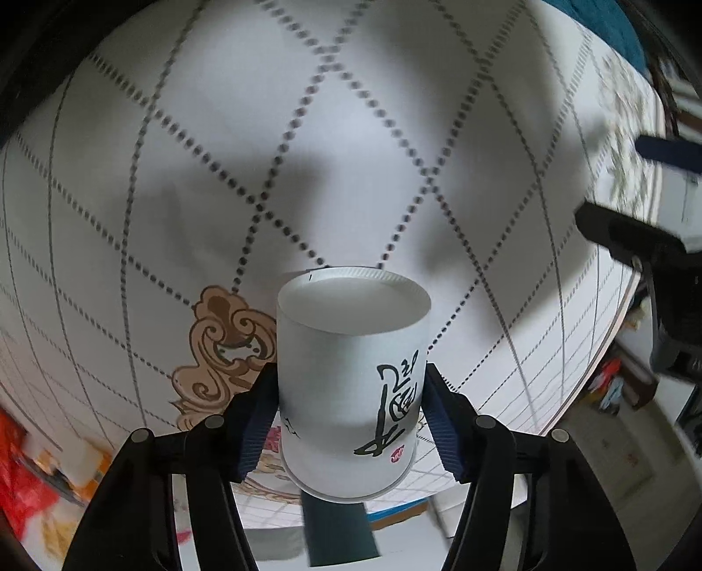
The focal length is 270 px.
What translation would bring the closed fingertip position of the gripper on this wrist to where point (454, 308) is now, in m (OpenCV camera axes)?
(0.061, -0.030, 0.019)

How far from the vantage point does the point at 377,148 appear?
0.304 feet

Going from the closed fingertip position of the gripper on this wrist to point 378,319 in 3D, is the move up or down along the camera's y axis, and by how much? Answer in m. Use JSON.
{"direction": "up", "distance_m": 0.030}

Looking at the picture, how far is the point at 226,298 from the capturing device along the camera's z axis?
0.403ft

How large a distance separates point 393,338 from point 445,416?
0.117ft

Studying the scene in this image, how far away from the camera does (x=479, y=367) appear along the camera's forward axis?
190 millimetres

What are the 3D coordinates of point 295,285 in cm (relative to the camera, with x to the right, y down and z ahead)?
(-2.1, -0.5, 10.9)

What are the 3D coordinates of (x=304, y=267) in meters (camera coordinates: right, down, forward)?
(-0.020, -0.014, 0.119)

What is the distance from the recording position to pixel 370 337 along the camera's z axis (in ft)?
0.259

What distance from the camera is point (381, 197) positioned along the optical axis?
105 mm

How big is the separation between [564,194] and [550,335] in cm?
13.1

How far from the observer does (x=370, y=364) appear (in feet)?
0.268

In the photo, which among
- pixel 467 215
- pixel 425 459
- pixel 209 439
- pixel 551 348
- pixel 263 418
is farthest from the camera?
pixel 425 459

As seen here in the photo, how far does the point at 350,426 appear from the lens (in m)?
0.088

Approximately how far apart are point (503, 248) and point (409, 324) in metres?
0.086

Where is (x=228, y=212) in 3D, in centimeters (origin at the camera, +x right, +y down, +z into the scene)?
(-4.9, -3.5, 9.9)

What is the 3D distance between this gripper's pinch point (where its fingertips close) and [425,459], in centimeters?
25.7

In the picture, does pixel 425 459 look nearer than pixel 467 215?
No

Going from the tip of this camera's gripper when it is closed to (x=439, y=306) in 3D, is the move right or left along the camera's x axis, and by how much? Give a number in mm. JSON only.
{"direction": "right", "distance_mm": 50}

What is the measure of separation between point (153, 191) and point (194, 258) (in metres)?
0.037

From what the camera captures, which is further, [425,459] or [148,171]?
[425,459]

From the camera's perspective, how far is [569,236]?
12.9 centimetres

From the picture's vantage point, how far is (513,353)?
189 mm

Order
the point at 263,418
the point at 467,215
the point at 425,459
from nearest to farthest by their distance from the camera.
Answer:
the point at 263,418 → the point at 467,215 → the point at 425,459

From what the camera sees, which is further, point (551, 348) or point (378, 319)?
point (551, 348)

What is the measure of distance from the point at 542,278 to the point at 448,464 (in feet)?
0.451

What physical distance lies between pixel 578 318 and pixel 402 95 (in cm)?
24.1
